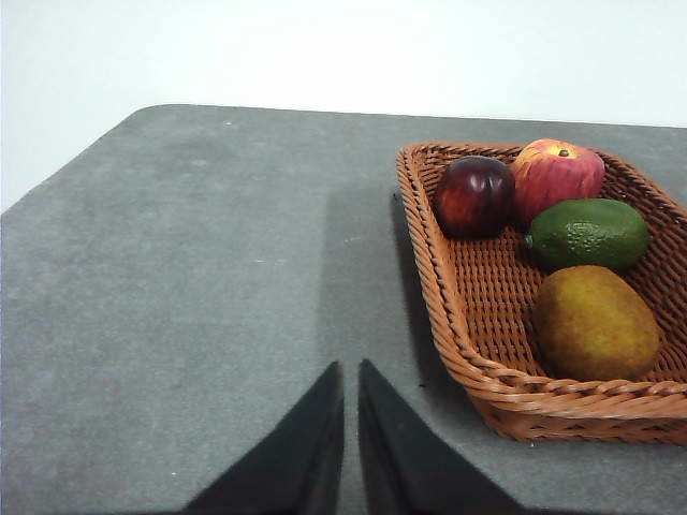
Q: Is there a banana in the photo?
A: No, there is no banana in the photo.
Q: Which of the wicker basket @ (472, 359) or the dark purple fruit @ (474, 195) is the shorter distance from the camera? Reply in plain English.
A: That would be the wicker basket.
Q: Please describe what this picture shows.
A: A woven brown basket holding four pieces of fruit, coloured dark purple, red, green and yellowish brown, rests on a grey surface, with the dark gripper visible at the bottom edge.
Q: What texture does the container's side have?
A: A woven wicker texture
